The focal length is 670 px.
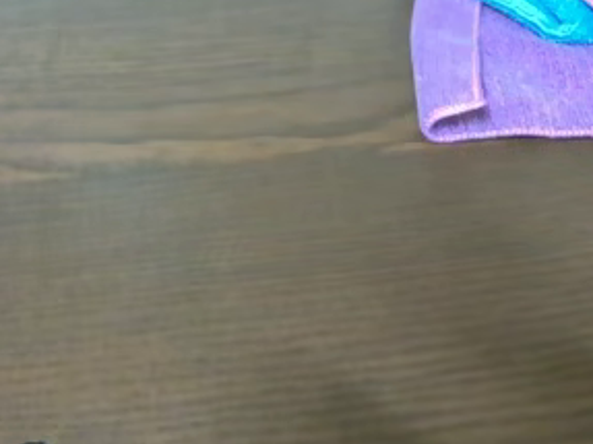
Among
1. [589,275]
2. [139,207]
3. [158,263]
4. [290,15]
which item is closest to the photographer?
[589,275]

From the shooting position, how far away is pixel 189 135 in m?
0.33

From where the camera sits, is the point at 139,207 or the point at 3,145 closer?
the point at 139,207

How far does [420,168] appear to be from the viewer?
303mm

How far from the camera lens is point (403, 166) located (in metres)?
0.30

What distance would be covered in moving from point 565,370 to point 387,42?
214 millimetres

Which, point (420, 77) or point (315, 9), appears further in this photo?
point (315, 9)

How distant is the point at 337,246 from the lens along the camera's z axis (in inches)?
10.90

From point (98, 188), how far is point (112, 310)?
0.226 feet

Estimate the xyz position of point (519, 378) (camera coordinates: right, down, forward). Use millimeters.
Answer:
(79, 56, 228)

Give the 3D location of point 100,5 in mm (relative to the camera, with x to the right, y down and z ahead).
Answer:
(-112, -126, 416)

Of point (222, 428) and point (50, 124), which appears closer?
point (222, 428)

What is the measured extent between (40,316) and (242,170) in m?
0.10

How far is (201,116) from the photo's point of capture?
1.114 ft

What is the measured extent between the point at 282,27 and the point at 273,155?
0.349ft

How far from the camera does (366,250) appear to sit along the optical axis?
0.27 m

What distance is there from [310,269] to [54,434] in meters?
0.11

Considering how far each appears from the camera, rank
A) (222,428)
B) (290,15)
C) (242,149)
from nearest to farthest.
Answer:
(222,428), (242,149), (290,15)

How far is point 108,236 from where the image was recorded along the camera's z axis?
0.29m

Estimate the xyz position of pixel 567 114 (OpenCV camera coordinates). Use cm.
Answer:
(13.0, -5.2, 31.1)

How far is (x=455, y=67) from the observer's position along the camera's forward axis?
328mm

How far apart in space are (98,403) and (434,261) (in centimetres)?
13.6

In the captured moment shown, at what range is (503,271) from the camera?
0.26m
